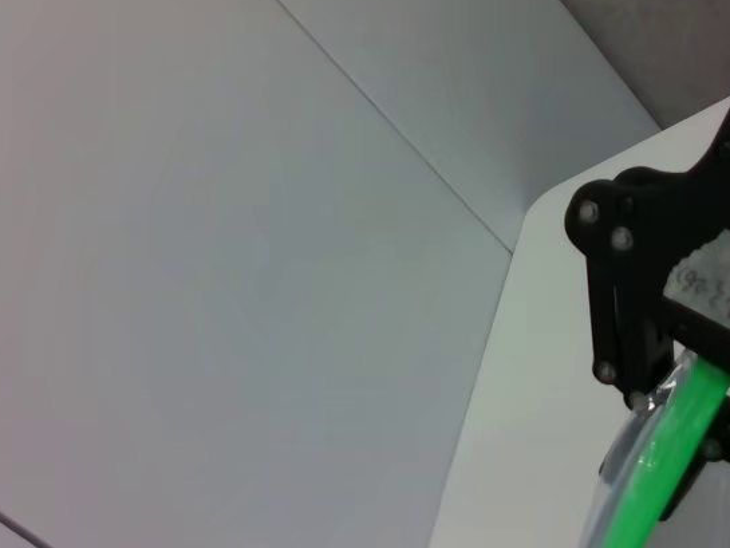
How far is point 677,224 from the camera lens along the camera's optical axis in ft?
0.451

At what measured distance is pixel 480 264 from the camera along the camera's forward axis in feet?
2.100

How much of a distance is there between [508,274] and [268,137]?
0.246 m

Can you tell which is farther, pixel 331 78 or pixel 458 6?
pixel 458 6

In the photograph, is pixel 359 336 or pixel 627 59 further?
pixel 627 59

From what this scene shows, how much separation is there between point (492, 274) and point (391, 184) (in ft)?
0.385

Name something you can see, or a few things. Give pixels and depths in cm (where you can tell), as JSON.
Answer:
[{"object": "zipper", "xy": [650, 497], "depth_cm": 13.2}, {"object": "translucent bag", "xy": [717, 537]}]

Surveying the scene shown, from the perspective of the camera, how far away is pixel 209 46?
0.511 m

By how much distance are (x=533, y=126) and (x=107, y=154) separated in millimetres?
442

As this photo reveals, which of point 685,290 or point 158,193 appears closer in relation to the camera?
point 685,290

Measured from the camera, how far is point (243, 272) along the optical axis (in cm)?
47.6

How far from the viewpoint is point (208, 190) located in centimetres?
47.5

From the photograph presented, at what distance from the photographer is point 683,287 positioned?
0.455 feet

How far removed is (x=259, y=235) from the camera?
1.615 ft

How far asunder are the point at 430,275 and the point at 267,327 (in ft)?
0.528

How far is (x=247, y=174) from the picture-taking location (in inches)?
19.67

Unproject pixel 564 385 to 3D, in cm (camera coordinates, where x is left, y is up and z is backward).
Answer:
(-12.4, -6.9, -51.1)

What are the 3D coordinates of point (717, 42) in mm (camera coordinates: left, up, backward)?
(-366, 241, -866)
